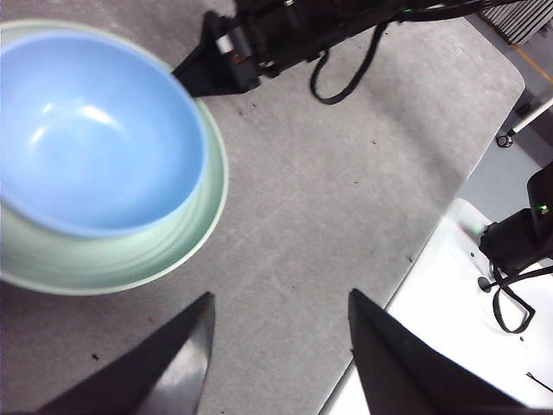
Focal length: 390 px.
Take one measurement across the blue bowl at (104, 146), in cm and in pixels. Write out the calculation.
True size ≈ 13.2 cm
Opposite edges: (103, 37), (103, 236)
Size in the image = 236 - 37 = 199 px
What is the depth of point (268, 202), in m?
0.396
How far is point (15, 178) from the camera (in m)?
0.261
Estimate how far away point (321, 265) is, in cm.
38.7
